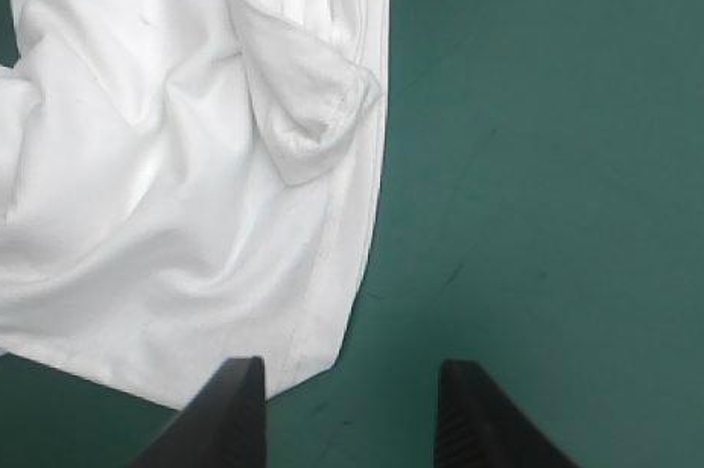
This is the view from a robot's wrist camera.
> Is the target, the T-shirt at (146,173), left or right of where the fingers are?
Left.
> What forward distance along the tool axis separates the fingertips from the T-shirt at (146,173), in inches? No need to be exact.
9 inches.
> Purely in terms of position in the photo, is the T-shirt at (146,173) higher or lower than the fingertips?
Higher.
